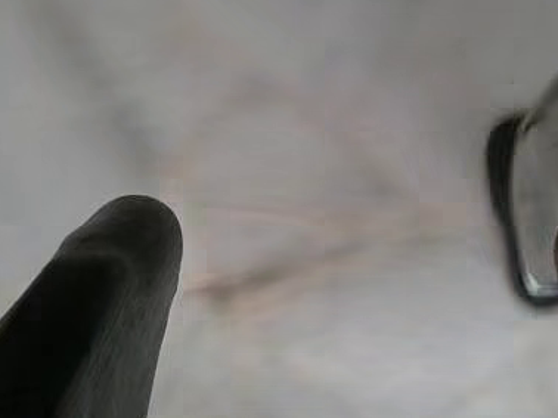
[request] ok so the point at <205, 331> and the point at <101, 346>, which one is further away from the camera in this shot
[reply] point at <205, 331>
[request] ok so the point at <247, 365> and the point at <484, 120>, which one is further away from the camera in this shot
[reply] point at <247, 365>
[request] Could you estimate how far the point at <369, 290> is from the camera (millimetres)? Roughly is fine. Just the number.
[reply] 600
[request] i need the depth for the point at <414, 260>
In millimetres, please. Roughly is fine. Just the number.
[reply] 585
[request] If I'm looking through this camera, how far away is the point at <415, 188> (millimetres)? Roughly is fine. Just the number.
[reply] 573
